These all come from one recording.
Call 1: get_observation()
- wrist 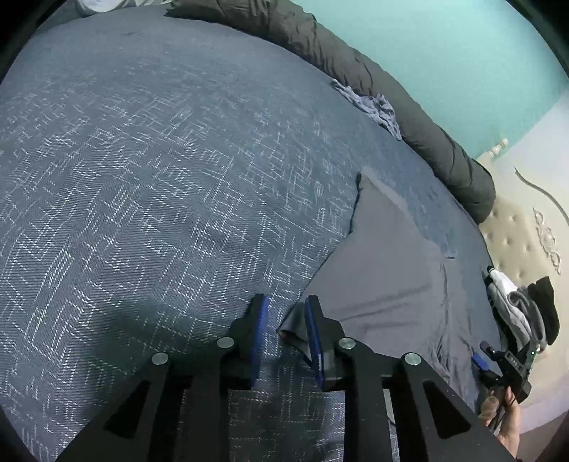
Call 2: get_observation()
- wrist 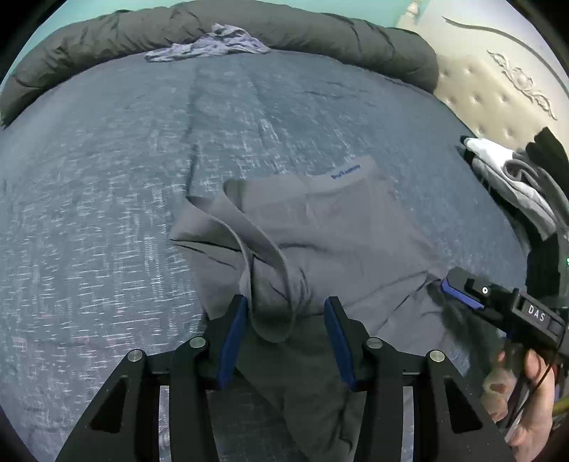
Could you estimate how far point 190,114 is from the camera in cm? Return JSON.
{"value_cm": 23.1}
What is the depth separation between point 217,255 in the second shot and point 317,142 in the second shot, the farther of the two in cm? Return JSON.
{"value_cm": 10.4}
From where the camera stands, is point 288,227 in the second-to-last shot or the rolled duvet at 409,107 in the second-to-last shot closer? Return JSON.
{"value": "point 288,227 in the second-to-last shot"}
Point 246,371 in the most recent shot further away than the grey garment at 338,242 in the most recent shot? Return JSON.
{"value": false}
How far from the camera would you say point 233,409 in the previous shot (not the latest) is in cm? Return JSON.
{"value_cm": 7.9}
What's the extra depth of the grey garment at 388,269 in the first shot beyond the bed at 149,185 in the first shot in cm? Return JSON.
{"value_cm": 9.3}
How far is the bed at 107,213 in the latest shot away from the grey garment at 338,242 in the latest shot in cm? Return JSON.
{"value_cm": 20.3}
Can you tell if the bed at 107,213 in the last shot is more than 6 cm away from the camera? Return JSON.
{"value": true}
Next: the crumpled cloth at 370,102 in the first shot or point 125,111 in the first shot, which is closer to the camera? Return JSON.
{"value": "point 125,111 in the first shot"}
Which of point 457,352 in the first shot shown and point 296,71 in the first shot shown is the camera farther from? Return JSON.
{"value": "point 296,71 in the first shot shown"}
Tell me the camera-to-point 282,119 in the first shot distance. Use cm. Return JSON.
{"value_cm": 22.7}
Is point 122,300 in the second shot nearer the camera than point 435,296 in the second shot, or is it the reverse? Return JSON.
{"value": "point 122,300 in the second shot"}
